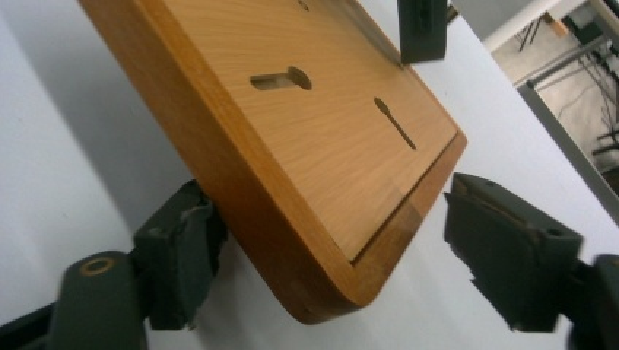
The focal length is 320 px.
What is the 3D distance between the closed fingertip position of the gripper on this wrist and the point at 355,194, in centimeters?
2.0

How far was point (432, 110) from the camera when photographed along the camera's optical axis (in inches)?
7.03

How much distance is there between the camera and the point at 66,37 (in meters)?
0.113

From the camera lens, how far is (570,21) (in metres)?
4.672

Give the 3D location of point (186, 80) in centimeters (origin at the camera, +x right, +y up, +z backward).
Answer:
(-2.4, 1.8, -6.2)

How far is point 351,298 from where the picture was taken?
2.79 inches

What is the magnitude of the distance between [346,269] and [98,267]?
51 millimetres

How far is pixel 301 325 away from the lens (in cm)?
11.5

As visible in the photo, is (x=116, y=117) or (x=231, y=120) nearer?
(x=231, y=120)

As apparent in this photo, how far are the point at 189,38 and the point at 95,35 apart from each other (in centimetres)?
8.1

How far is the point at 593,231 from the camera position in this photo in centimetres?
31.6

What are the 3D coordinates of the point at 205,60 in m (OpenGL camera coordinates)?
(-0.022, 0.024, -0.067)

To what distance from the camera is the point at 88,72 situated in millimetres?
113

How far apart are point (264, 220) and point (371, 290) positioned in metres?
0.031

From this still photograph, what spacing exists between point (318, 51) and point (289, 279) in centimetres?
8.7

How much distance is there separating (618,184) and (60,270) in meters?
4.143

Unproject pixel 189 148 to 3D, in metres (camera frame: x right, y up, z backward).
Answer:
(-0.030, 0.007, -0.079)

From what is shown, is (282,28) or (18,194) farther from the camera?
(282,28)

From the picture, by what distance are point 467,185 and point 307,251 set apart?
48mm

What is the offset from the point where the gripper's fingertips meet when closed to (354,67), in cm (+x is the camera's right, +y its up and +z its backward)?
(1.1, 5.3, -2.5)

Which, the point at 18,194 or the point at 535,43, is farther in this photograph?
the point at 535,43

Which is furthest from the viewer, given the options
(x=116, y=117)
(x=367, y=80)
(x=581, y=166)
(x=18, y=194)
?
(x=581, y=166)

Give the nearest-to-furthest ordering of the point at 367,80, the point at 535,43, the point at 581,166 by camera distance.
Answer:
1. the point at 367,80
2. the point at 581,166
3. the point at 535,43

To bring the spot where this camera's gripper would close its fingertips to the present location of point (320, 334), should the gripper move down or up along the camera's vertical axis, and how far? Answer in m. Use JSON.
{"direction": "down", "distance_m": 0.053}

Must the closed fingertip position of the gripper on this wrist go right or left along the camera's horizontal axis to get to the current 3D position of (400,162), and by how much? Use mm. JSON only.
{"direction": "right", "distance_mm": 26}

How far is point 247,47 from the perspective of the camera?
0.082 metres

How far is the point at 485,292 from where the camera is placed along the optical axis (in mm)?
78
